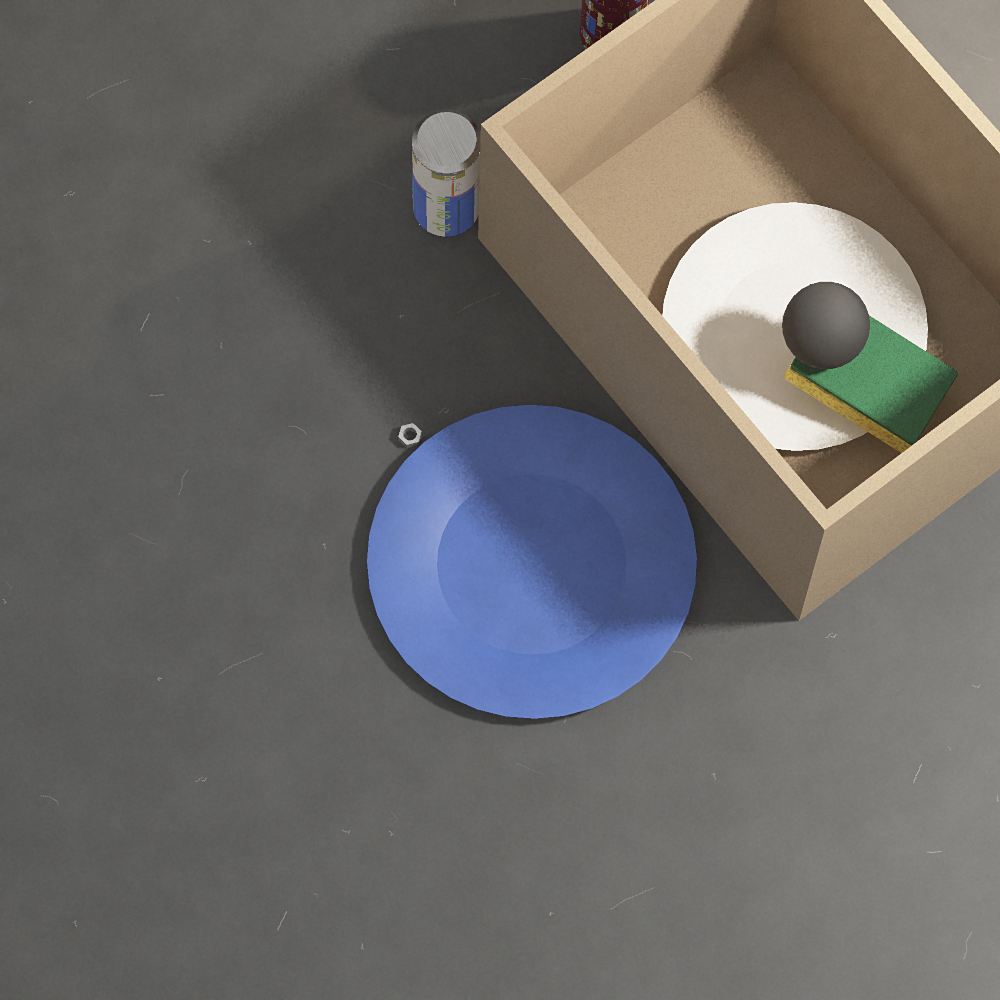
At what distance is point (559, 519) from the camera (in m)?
3.172

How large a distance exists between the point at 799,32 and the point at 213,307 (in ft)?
1.669

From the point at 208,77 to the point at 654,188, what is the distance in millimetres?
368

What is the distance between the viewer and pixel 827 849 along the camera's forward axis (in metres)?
3.094

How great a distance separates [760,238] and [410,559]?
1.251 ft

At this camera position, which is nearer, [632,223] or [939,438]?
[939,438]

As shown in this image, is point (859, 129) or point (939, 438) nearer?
point (939, 438)

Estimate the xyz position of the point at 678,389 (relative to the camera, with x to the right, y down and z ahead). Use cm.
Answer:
(13.2, -8.2, 303.7)

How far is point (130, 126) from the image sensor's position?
3278mm

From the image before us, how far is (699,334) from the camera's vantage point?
10.543 ft

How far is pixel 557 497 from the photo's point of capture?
10.425 feet

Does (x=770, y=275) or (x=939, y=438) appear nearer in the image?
(x=939, y=438)

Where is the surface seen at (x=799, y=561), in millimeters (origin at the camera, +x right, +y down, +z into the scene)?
(222, 46, 3050)

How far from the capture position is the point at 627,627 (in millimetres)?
3139

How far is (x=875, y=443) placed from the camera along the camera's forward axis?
319.7 cm

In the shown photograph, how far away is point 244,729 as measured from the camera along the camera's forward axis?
3.118 metres

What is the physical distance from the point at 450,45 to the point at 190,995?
79.8 centimetres
